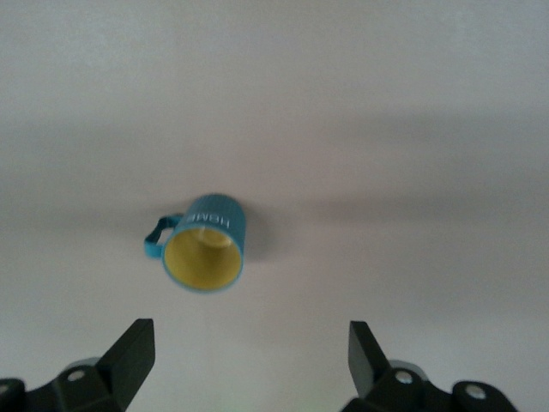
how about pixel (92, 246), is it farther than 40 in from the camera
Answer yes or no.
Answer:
No.
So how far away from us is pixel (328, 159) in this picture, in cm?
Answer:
39.3
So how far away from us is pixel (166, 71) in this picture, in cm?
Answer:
35.5
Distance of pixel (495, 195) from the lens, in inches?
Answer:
16.2
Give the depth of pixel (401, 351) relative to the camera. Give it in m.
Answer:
0.513
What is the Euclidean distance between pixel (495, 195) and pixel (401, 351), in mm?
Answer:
272
